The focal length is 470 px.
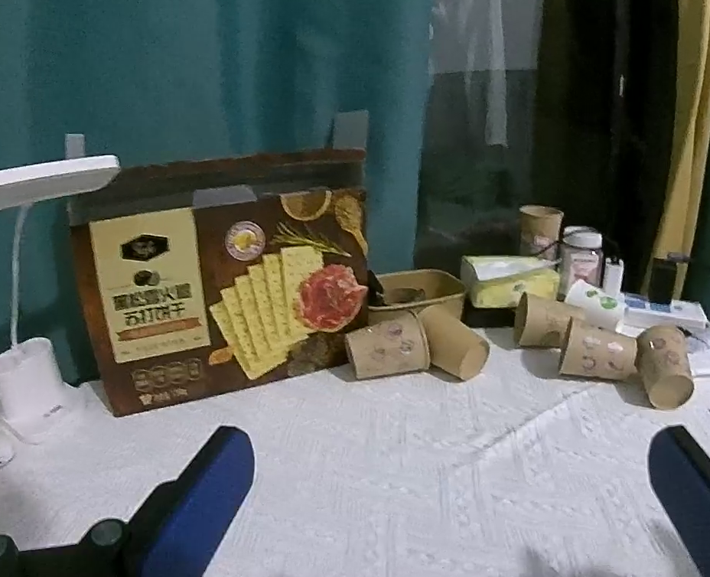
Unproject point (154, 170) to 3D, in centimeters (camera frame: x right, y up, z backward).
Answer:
(-20.4, 11.5, -43.0)

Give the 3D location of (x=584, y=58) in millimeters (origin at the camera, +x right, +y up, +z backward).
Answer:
(616, 659, -1096)

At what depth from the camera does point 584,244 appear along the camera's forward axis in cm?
70.2

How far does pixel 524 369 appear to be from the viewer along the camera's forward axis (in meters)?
0.550

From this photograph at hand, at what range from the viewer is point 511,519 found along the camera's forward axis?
1.090ft

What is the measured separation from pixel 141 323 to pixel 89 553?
43.8 centimetres

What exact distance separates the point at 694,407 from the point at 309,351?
0.465 m

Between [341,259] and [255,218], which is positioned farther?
[341,259]

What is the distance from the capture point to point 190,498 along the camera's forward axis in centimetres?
8.6

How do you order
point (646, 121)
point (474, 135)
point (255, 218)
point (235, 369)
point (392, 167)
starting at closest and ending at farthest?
1. point (255, 218)
2. point (235, 369)
3. point (392, 167)
4. point (646, 121)
5. point (474, 135)

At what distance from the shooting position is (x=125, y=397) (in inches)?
18.84

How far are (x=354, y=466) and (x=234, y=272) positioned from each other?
9.20 inches

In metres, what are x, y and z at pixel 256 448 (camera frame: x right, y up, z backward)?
(-0.101, -0.154, -0.439)

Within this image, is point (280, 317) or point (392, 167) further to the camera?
point (392, 167)

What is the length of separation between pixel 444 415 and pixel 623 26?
3.752 ft

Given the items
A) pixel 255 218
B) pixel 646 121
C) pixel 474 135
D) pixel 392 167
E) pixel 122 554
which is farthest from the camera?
pixel 474 135

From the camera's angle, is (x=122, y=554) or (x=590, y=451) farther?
(x=590, y=451)

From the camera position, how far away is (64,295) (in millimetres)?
531

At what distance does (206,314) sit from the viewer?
0.495 metres

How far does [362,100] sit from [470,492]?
1.590 feet

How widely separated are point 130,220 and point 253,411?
239mm

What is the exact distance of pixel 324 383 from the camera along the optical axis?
1.802 ft

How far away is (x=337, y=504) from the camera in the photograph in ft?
1.204
